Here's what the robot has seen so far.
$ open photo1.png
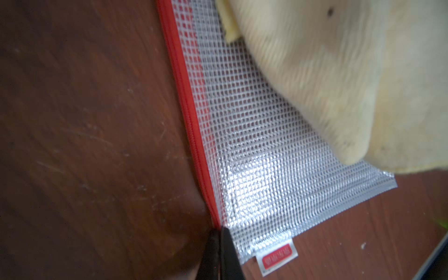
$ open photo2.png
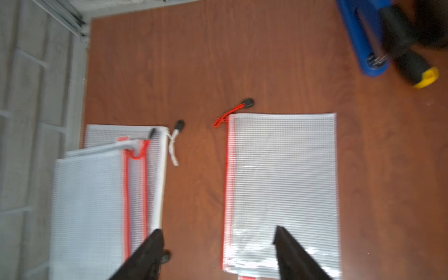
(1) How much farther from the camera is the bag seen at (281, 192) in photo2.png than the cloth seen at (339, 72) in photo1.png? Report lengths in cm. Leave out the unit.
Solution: 19.2
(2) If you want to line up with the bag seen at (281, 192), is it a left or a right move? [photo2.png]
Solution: right
